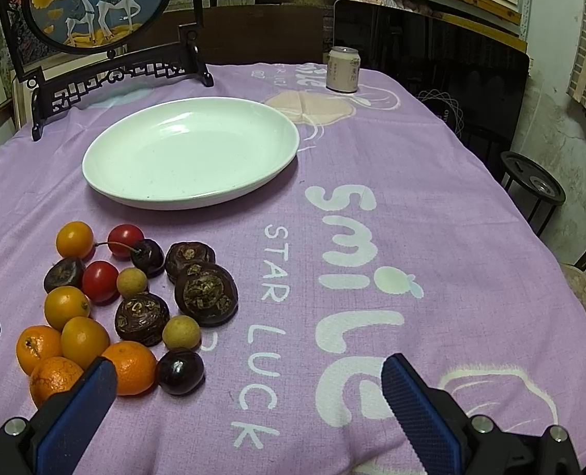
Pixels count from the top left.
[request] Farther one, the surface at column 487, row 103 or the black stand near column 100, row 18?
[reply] the surface at column 487, row 103
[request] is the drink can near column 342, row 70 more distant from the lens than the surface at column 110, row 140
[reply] yes
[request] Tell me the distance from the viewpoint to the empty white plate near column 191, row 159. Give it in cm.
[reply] approximately 35.6 cm
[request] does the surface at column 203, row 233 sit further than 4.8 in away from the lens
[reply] yes
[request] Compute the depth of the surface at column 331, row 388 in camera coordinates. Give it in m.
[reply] approximately 0.184 m
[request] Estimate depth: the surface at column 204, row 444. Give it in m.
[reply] approximately 0.149 m
